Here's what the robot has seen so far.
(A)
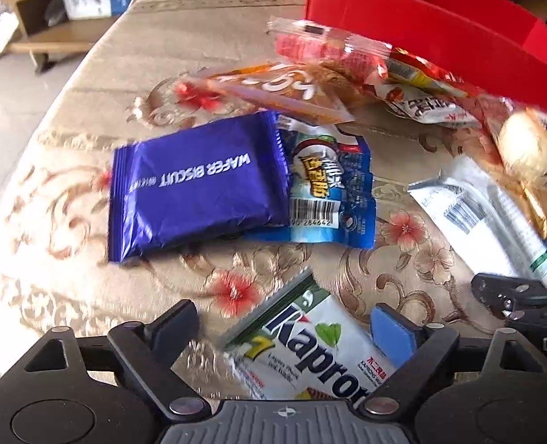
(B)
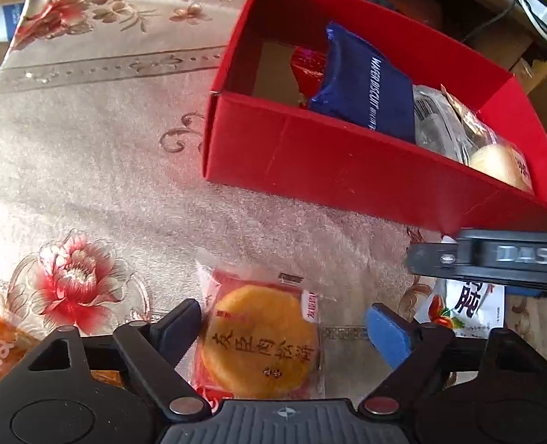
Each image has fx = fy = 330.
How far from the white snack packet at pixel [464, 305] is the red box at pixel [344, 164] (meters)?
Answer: 0.123 meters
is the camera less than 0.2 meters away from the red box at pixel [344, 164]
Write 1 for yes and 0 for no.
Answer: 1
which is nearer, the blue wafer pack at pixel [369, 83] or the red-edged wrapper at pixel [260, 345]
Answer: the red-edged wrapper
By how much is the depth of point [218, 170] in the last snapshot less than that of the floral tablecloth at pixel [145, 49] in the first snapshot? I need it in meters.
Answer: 0.076 meters
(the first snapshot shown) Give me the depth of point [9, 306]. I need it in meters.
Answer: 0.148 meters
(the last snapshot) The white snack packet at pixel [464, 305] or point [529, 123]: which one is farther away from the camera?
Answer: point [529, 123]
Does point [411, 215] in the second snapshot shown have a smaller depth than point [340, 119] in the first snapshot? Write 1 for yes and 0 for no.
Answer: 0
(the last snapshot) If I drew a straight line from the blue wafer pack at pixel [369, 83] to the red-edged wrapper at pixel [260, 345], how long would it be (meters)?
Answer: 0.164 meters
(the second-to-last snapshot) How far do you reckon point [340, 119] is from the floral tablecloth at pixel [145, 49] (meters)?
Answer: 0.214 meters
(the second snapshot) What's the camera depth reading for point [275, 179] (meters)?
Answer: 0.184 meters
